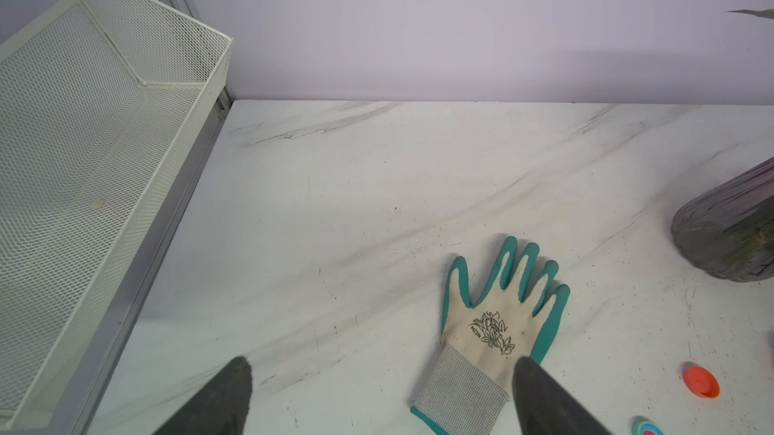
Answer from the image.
Relative to the gripper, the green-and-white glove @ (497,329) is on the right.
The green-and-white glove @ (497,329) lies ahead of the gripper tips, along the gripper axis, by 7 inches.
